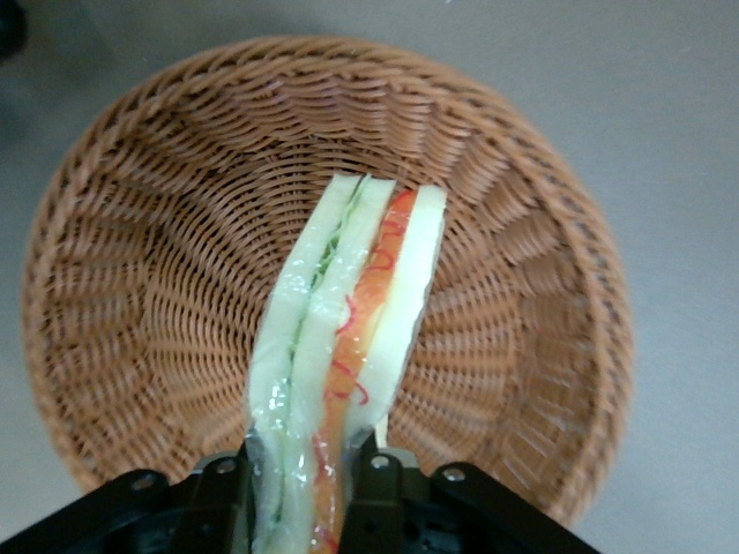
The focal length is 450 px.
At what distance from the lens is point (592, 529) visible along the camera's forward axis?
0.271 m

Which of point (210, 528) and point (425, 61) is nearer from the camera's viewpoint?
point (210, 528)

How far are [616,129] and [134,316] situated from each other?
0.926ft

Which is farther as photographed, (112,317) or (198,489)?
(112,317)

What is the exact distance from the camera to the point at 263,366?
0.141 m

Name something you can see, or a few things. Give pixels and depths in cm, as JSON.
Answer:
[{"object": "sandwich", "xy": [346, 346], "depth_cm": 14.2}]

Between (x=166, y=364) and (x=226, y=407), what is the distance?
0.147 feet

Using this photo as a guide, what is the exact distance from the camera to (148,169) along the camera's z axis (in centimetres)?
21.9

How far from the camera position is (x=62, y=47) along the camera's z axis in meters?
0.248

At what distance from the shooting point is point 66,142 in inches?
10.21

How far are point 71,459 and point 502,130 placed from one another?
27.0 centimetres

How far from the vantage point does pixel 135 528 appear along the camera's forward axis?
0.100 m

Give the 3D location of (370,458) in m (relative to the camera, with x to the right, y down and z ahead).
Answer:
(-0.001, 0.047, 0.120)

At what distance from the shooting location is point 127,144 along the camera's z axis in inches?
8.01

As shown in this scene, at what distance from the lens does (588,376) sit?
0.651ft

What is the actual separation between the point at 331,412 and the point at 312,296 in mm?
38

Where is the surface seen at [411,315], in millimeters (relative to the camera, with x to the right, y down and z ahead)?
(13, 11, 148)

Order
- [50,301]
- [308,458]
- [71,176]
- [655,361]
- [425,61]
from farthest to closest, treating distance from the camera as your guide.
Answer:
[655,361] → [50,301] → [71,176] → [425,61] → [308,458]
